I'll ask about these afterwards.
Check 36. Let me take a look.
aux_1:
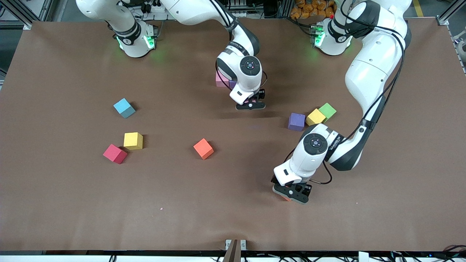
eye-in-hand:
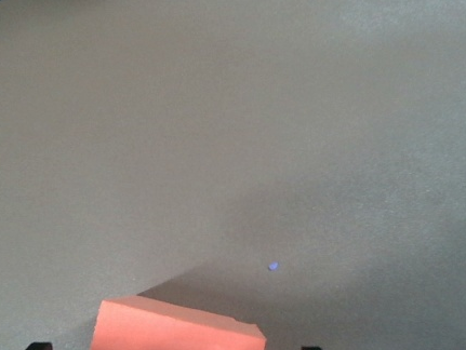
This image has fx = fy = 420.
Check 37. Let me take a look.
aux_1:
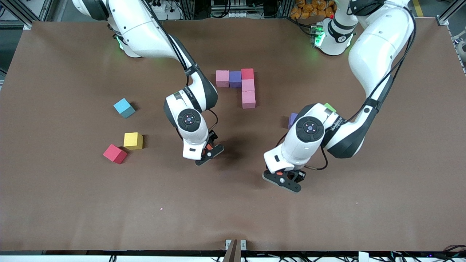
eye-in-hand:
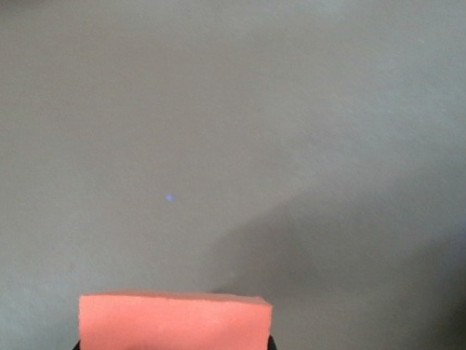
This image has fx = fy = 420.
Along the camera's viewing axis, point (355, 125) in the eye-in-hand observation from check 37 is 12.5 inches out.
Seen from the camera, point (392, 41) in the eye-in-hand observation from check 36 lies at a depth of 9.5 inches.
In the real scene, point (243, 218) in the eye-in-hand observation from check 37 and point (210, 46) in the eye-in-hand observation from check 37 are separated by 5.2 inches, point to point.
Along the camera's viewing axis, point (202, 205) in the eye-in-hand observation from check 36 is 8.6 inches out.
